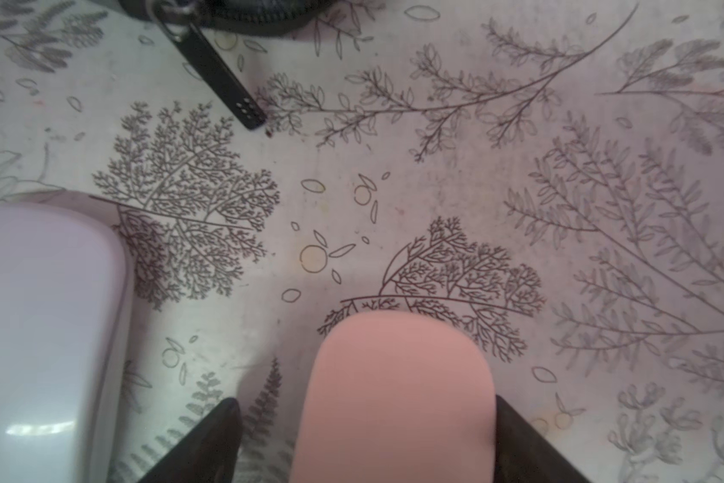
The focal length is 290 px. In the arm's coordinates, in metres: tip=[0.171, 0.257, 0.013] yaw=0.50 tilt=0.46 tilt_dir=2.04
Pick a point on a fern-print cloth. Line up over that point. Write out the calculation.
Fern-print cloth: pixel (506, 168)
Going straight down, the gripper lands at: (362, 411)
Gap right in the image ≈ 0.049 m
Gap up in the image ≈ 0.078 m
Image right, in the arm's axes = (cos(yaw), sin(yaw)) = (cos(0.50), sin(0.50)) = (0.878, 0.479)
Image up, in the arm's axes = (-sin(yaw), cos(yaw)) = (-0.479, 0.878)
Move = gap right × image right + gap up × image up = 0.049 × (0.878, 0.479) + 0.078 × (-0.479, 0.878) = (0.006, 0.092) m
New position = tip + move = (0.171, 0.257) + (0.006, 0.092) = (0.177, 0.349) m
Distance to move = √(0.006² + 0.092²) = 0.092 m
Already lined up (within 0.02 m)? 0.092 ≥ 0.02, so no
